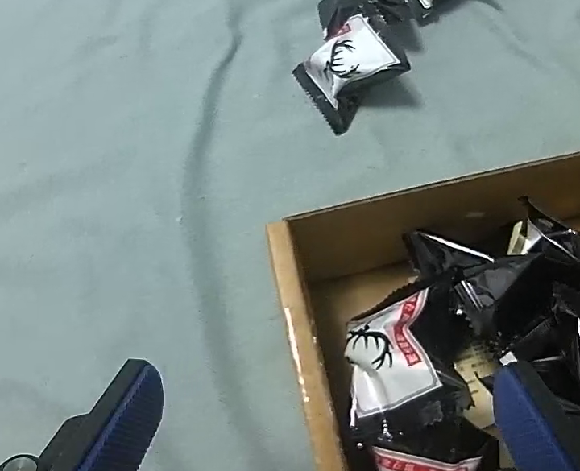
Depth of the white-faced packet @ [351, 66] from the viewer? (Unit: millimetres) Approx. 275 millimetres.
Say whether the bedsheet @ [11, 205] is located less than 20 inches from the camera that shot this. Yes.
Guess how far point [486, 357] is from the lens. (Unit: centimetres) Approx. 17.3 centimetres.
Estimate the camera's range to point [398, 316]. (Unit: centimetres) Approx. 17.9 centimetres.
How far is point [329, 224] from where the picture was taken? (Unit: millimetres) Approx. 195 millimetres.
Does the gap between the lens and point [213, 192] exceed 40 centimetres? No.
